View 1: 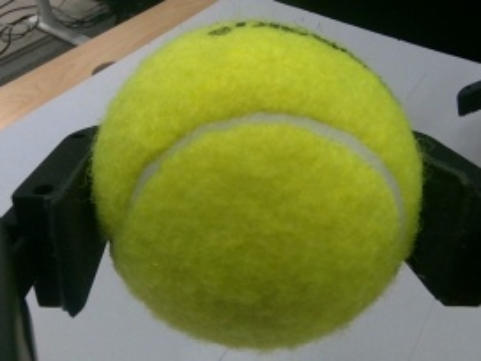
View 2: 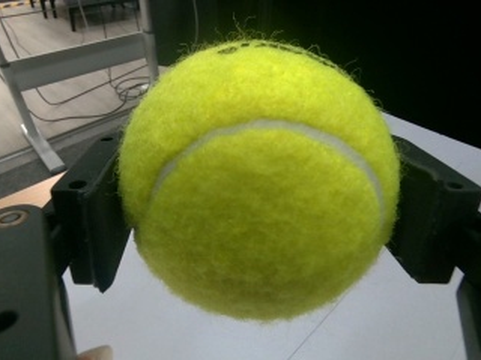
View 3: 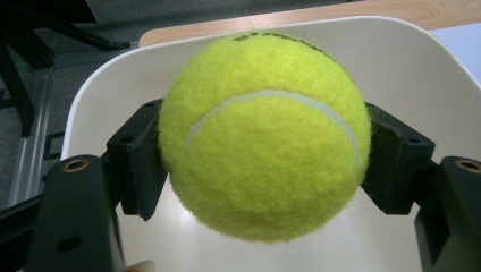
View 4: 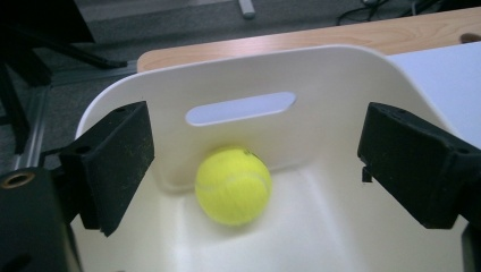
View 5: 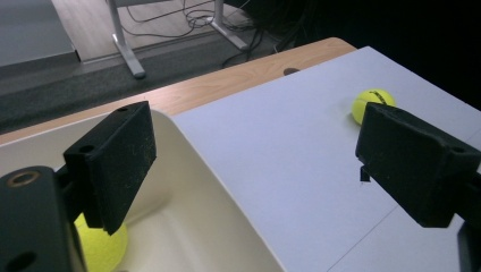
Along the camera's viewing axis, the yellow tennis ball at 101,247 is 21.6 cm out.
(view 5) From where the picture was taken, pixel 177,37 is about 191.1 cm away.
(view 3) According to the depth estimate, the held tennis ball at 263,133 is 6.5 cm from the camera.
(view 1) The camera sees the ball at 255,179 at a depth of 6.5 cm.
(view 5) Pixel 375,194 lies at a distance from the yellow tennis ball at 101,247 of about 33.6 cm.
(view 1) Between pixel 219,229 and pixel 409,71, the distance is 45.5 cm.
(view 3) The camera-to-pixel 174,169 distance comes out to 8.1 cm.
